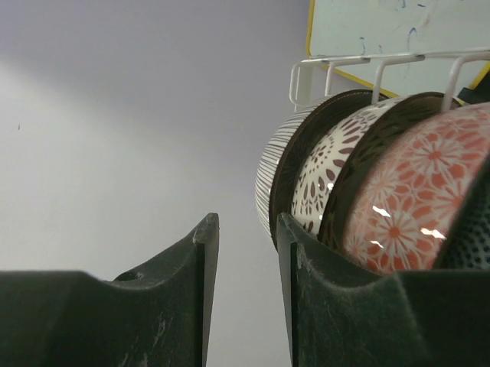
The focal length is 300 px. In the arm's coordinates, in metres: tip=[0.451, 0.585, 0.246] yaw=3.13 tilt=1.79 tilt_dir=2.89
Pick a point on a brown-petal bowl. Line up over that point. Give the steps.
Brown-petal bowl: pixel (329, 176)
Spot straight below the gripper: (265, 222)
Offset right in the image ≈ -0.007 m, after correcting for the viewing angle (in raw pixels, the point is right of the landing spot)
Offset up in the image ≈ -0.036 m, after correcting for the viewing angle (in raw pixels, the point is above the landing spot)
Image right, in the arm's axes = (cos(yaw), sin(yaw)) = (cos(3.13), sin(3.13)) = (-1.000, 0.012)
Image up, in the arm's axes = (-sin(yaw), cos(yaw)) = (-0.012, -1.000)
Move = offset right · image right + offset up · image up = -0.007 · (-1.000, 0.012) + (-0.036) · (-0.012, -1.000) = (0.007, 0.036) m
Target = tip + move = (0.451, 0.585) + (0.007, 0.036) = (0.458, 0.621) m
Length of the move = √(0.007² + 0.036²) = 0.037 m
Lined up already (within 0.02 m)? 0.037 ≥ 0.02, so no
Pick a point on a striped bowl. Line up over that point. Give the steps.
Striped bowl: pixel (269, 180)
Spot straight below the gripper: (265, 222)
Offset right in the image ≈ 0.013 m
Offset up in the image ≈ -0.016 m, after correcting for the viewing angle (in raw pixels, the point is above the landing spot)
Image right, in the arm's axes = (cos(yaw), sin(yaw)) = (cos(3.13), sin(3.13)) = (-1.000, 0.012)
Image up, in the arm's axes = (-sin(yaw), cos(yaw)) = (-0.012, -1.000)
Move = offset right · image right + offset up · image up = 0.013 · (-1.000, 0.012) + (-0.016) · (-0.012, -1.000) = (-0.013, 0.016) m
Target = tip + move = (0.451, 0.585) + (-0.013, 0.016) = (0.438, 0.601) m
Length of the move = √((-0.013)² + 0.016²) = 0.021 m
Lined up already (within 0.02 m)? 0.021 ≥ 0.02, so no
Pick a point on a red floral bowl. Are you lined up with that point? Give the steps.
Red floral bowl: pixel (413, 206)
Spot straight below the gripper: (265, 222)
Offset right in the image ≈ -0.032 m, after correcting for the viewing angle (in raw pixels, the point is right of the landing spot)
Offset up in the image ≈ -0.047 m, after correcting for the viewing angle (in raw pixels, the point is above the landing spot)
Image right, in the arm's axes = (cos(yaw), sin(yaw)) = (cos(3.13), sin(3.13)) = (-1.000, 0.012)
Image up, in the arm's axes = (-sin(yaw), cos(yaw)) = (-0.012, -1.000)
Move = offset right · image right + offset up · image up = -0.032 · (-1.000, 0.012) + (-0.047) · (-0.012, -1.000) = (0.033, 0.047) m
Target = tip + move = (0.451, 0.585) + (0.033, 0.047) = (0.484, 0.632) m
Length of the move = √(0.033² + 0.047²) = 0.057 m
Lined up (within 0.02 m)? 0.057 ≥ 0.02, so no
